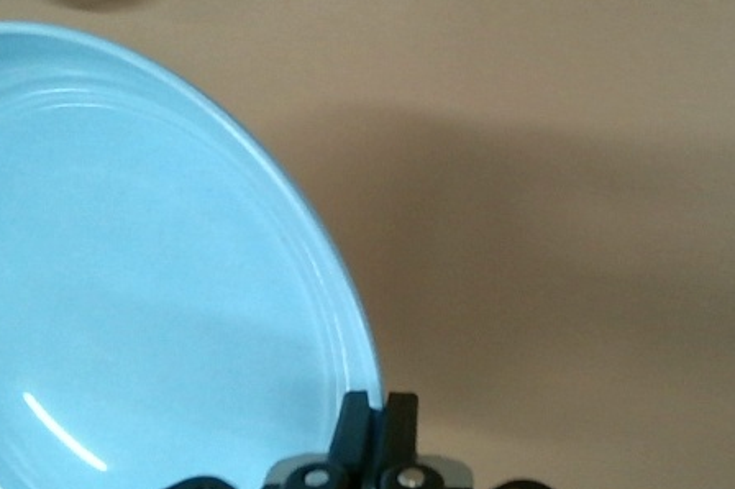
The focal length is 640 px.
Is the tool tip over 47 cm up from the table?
No
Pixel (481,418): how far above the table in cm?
0.0 cm
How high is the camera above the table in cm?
39.0 cm
